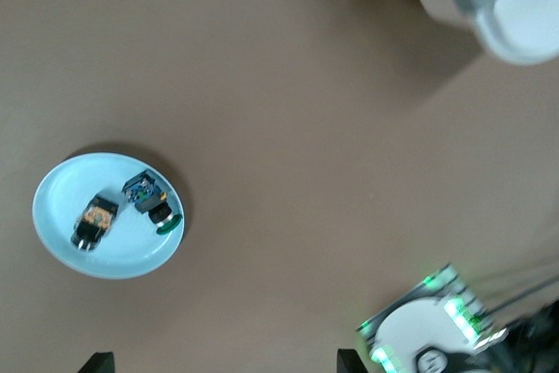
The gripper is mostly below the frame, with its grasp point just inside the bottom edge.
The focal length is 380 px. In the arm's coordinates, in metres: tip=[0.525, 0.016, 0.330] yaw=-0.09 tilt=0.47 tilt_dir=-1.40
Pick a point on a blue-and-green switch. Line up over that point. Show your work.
Blue-and-green switch: pixel (148, 196)
Where the gripper would land: (205, 123)
Error right in the image ≈ -0.076 m
Error up in the image ≈ -0.076 m
Image right, in the arm's axes = (cos(yaw), sin(yaw)) = (cos(-0.09), sin(-0.09)) = (0.996, -0.090)
Image up, in the arm's axes = (-sin(yaw), cos(yaw)) = (0.090, 0.996)
Move = error right × image right + error up × image up = -0.076 × (0.996, -0.090) + (-0.076) × (0.090, 0.996) = (-0.083, -0.069) m
New position = tip + move = (0.525, 0.016) + (-0.083, -0.069) = (0.442, -0.053) m
Distance to move = √((-0.083)² + (-0.069)²) = 0.108 m
Lined up before moving (within 0.02 m)? 0.108 ≥ 0.02, so no
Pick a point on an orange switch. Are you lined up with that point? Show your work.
Orange switch: pixel (94, 221)
Where the gripper would land: (205, 123)
Error right in the image ≈ -0.149 m
Error up in the image ≈ -0.106 m
Image right, in the arm's axes = (cos(yaw), sin(yaw)) = (cos(-0.09), sin(-0.09)) = (0.996, -0.090)
Image up, in the arm's axes = (-sin(yaw), cos(yaw)) = (0.090, 0.996)
Move = error right × image right + error up × image up = -0.149 × (0.996, -0.090) + (-0.106) × (0.090, 0.996) = (-0.158, -0.092) m
New position = tip + move = (0.525, 0.016) + (-0.158, -0.092) = (0.367, -0.076) m
Distance to move = √((-0.158)² + (-0.092)²) = 0.183 m
Lined up (within 0.02 m)? 0.183 ≥ 0.02, so no
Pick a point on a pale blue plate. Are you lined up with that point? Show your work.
Pale blue plate: pixel (123, 258)
Where the gripper would land: (205, 123)
Error right in the image ≈ -0.132 m
Error up in the image ≈ -0.186 m
Image right, in the arm's axes = (cos(yaw), sin(yaw)) = (cos(-0.09), sin(-0.09)) = (0.996, -0.090)
Image up, in the arm's axes = (-sin(yaw), cos(yaw)) = (0.090, 0.996)
Move = error right × image right + error up × image up = -0.132 × (0.996, -0.090) + (-0.186) × (0.090, 0.996) = (-0.148, -0.173) m
New position = tip + move = (0.525, 0.016) + (-0.148, -0.173) = (0.377, -0.157) m
Distance to move = √((-0.148)² + (-0.173)²) = 0.228 m
Lined up (within 0.02 m)? 0.228 ≥ 0.02, so no
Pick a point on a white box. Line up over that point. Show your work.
White box: pixel (511, 17)
Where the gripper would land: (205, 123)
Error right in the image ≈ 0.246 m
Error up in the image ≈ 0.117 m
Image right, in the arm's axes = (cos(yaw), sin(yaw)) = (cos(-0.09), sin(-0.09)) = (0.996, -0.090)
Image up, in the arm's axes = (-sin(yaw), cos(yaw)) = (0.090, 0.996)
Move = error right × image right + error up × image up = 0.246 × (0.996, -0.090) + 0.117 × (0.090, 0.996) = (0.256, 0.094) m
New position = tip + move = (0.525, 0.016) + (0.256, 0.094) = (0.781, 0.110) m
Distance to move = √(0.256² + 0.094²) = 0.273 m
Lined up before moving (within 0.02 m)? 0.273 ≥ 0.02, so no
